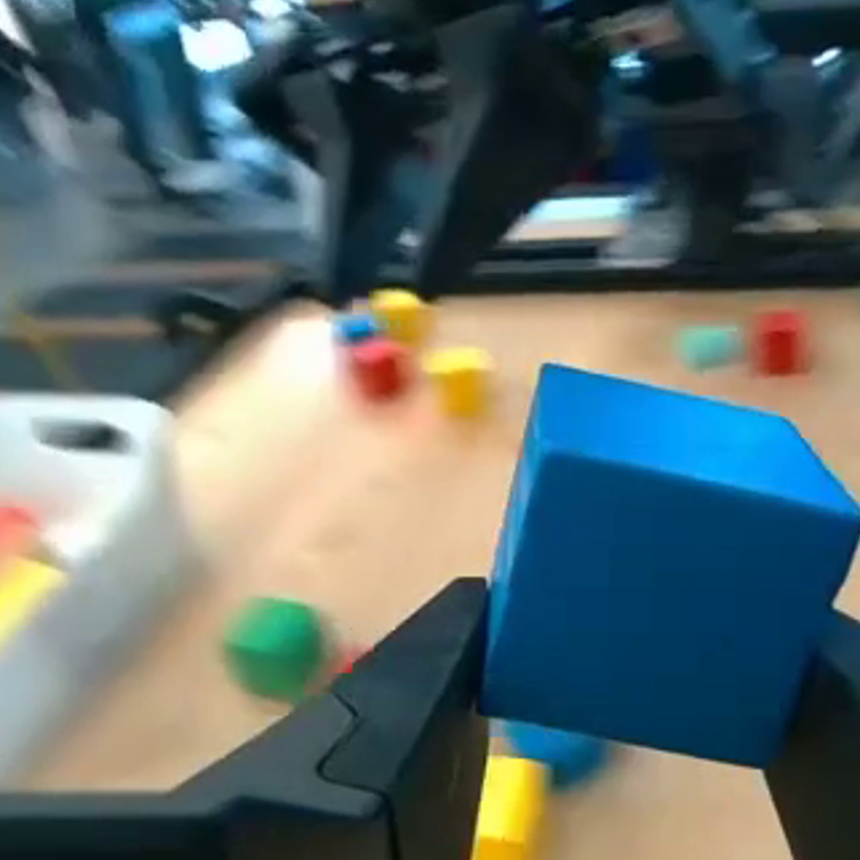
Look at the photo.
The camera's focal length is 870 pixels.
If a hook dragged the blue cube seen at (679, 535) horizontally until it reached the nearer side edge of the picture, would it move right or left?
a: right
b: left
a
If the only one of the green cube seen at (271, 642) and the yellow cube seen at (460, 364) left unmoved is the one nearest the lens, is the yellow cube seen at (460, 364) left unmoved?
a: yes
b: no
b
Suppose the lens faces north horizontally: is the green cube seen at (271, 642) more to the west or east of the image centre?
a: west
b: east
a
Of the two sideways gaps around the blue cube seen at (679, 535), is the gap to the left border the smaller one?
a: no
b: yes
a
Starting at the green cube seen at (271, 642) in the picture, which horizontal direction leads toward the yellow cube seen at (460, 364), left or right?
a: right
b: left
a
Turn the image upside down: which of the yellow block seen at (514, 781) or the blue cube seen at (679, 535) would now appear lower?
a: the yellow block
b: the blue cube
b
